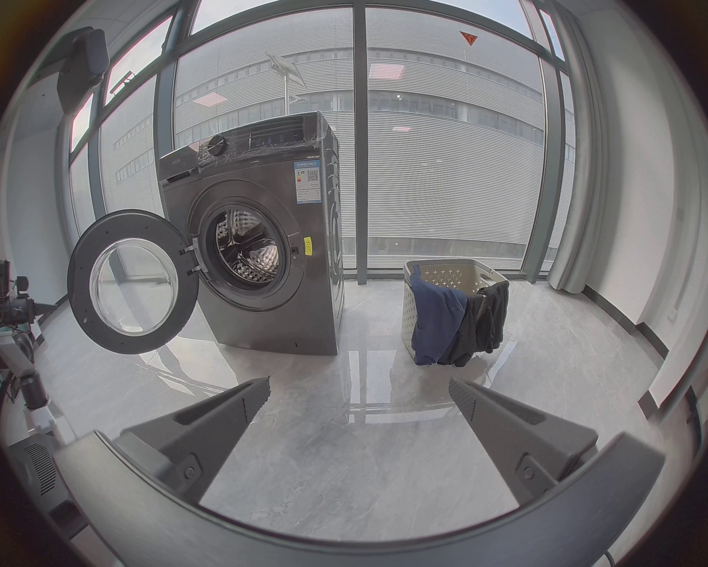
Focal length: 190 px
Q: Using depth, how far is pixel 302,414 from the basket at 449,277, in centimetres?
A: 80.9
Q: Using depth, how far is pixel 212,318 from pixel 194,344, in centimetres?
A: 28.8
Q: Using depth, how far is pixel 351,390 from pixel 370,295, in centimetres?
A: 66.0
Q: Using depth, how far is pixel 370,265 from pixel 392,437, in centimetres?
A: 112.3
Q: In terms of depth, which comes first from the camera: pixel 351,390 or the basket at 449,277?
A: pixel 351,390
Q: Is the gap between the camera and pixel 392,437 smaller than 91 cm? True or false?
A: True.
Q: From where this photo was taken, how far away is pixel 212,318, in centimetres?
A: 70.3
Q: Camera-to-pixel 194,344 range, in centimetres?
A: 78.3
